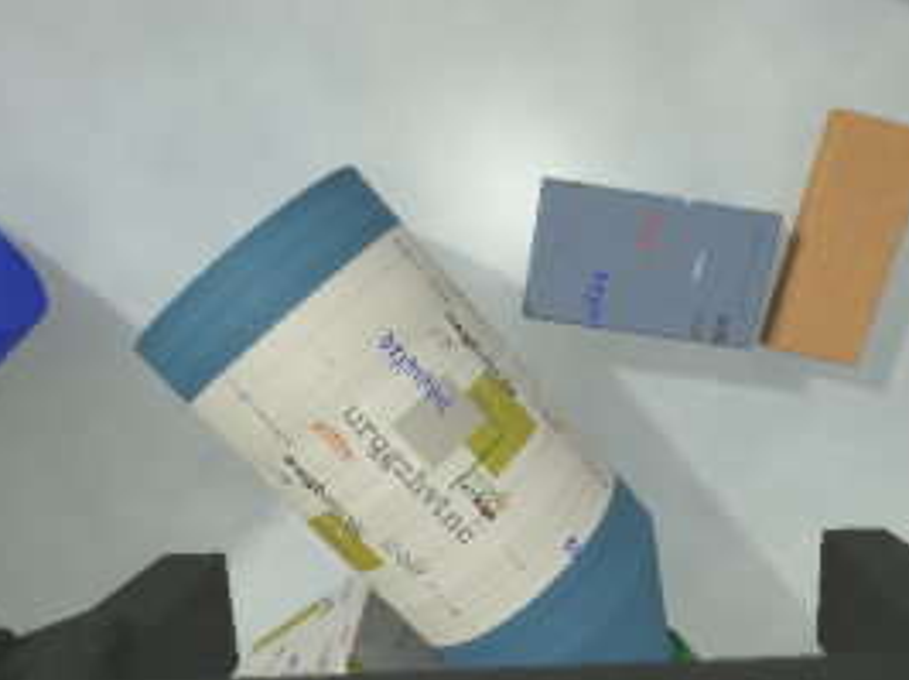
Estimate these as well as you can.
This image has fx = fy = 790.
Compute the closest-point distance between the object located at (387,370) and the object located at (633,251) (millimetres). 9 mm
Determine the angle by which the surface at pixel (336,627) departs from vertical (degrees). 0 degrees
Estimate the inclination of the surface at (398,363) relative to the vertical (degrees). 60 degrees
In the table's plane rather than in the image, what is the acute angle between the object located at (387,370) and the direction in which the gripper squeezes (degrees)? 52 degrees
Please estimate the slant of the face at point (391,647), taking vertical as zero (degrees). 0 degrees
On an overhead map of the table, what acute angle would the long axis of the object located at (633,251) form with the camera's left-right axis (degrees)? 7 degrees
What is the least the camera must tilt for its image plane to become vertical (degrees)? 78 degrees
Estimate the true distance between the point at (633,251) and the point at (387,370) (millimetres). 70 mm
